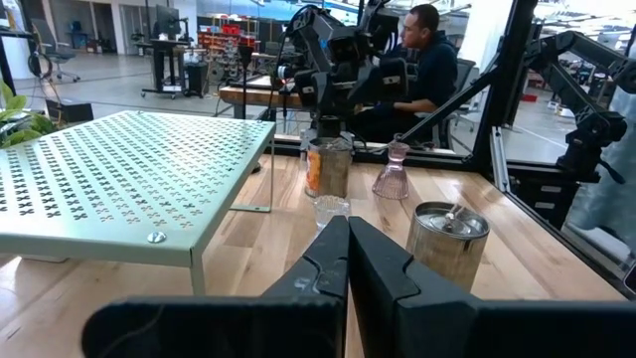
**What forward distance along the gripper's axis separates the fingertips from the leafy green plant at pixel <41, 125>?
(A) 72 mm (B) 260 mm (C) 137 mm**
B

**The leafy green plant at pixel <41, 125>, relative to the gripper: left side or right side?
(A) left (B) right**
A

